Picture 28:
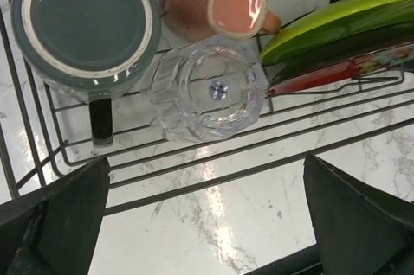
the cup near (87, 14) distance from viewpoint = 192 mm
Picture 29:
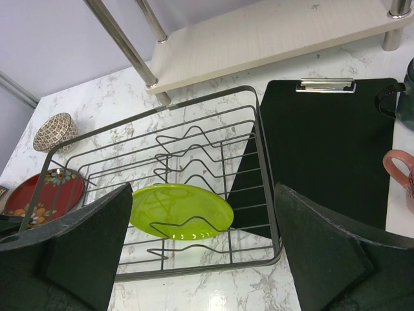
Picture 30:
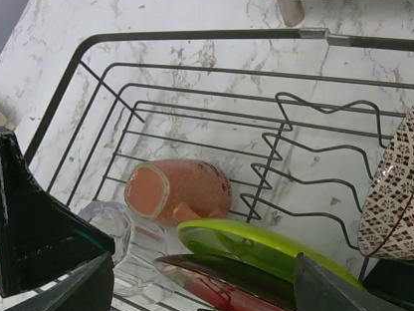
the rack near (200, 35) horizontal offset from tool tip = left by 3 mm
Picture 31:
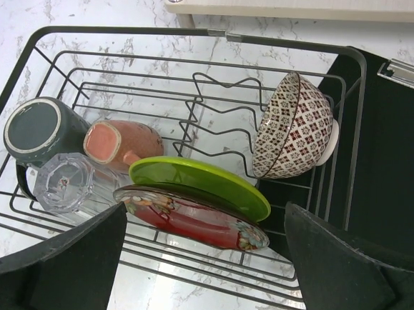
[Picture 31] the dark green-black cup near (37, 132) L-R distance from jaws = left by 189 mm
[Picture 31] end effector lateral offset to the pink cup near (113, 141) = left by 97 mm
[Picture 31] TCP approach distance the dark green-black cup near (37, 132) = 158 mm
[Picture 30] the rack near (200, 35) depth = 337 mm
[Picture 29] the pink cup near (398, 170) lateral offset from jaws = right by 245 mm
